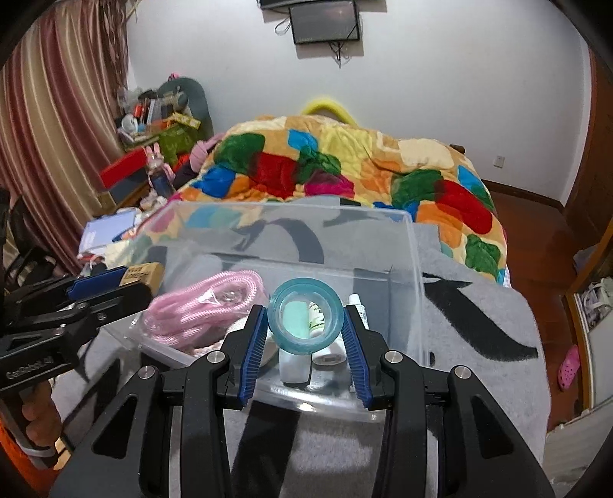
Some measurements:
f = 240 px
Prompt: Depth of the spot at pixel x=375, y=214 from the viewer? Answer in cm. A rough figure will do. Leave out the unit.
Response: 19

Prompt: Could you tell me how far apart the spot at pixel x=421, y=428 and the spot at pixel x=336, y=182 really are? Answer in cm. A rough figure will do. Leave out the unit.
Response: 63

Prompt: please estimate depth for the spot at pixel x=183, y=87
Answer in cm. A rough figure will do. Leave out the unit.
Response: 125

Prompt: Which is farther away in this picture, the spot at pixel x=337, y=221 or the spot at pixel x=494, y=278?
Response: spot at pixel x=494, y=278

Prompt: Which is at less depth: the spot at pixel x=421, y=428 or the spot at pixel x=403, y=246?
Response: spot at pixel x=421, y=428

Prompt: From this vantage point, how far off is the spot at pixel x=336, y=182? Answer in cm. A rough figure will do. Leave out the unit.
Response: 62

